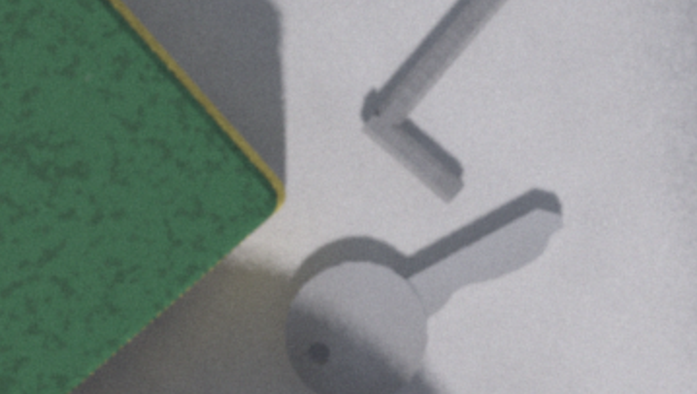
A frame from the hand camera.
further back: pixel (362, 39) or pixel (16, 74)	pixel (362, 39)
camera-to-hex key near (451, 51) distance	200 millimetres
range to pixel (682, 214)	205 millimetres
pixel (682, 214) to the hex key near (451, 51) dist	53 millimetres
measured depth of pixel (284, 103)	205 millimetres
measured distance pixel (362, 39) to pixel (16, 74)	60 millimetres
